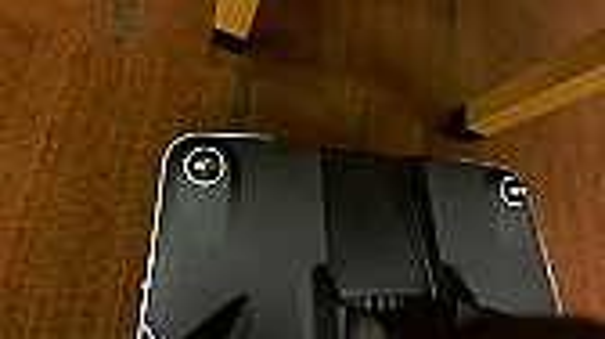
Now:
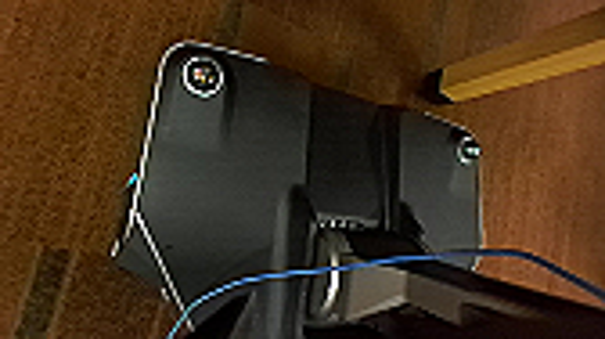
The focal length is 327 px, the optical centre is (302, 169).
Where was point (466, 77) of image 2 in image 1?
[492, 110]
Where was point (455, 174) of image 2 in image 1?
[503, 221]
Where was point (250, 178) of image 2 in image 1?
[265, 265]
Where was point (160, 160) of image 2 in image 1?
[168, 260]
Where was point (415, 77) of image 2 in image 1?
[439, 117]
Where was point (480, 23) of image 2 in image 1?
[497, 51]
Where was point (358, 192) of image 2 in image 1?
[392, 260]
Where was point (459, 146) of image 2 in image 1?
[501, 187]
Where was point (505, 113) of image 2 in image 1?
[550, 136]
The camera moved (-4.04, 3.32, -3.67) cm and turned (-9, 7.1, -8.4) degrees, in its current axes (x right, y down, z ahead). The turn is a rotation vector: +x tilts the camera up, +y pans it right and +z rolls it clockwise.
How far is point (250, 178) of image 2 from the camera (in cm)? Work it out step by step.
Match in image 1: (265, 265)
Lens distortion: small
Corrected for the turn = (265, 265) rotated by (9, -7.1, 8.4) degrees = (215, 204)
Shift in x = 215 - 250 = -35 px
Pixels from centre = 215 - 302 = -87 px
Depth = (focal length * move right - pixels from centre * move ahead) / shift = (327 * (-4.04) - (-87) * (-3.67)) / (-35) = (-1321.08 - 319.29) / (-35) = -1640.37 / (-35) = 46.9 cm
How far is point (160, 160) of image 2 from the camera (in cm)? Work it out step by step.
Match in image 1: (168, 260)
Lens distortion: small
Corrected for the turn = (168, 260) rotated by (9, -7.1, 8.4) degrees = (114, 187)
Shift in x = 114 - 160 = -46 px
Pixels from centre = 114 - 302 = -188 px
Depth = (focal length * move right - pixels from centre * move ahead) / shift = (327 * (-4.04) - (-188) * (-3.67)) / (-46) = (-1321.08 - 689.96) / (-46) = -2011.04 / (-46) = 43.7 cm
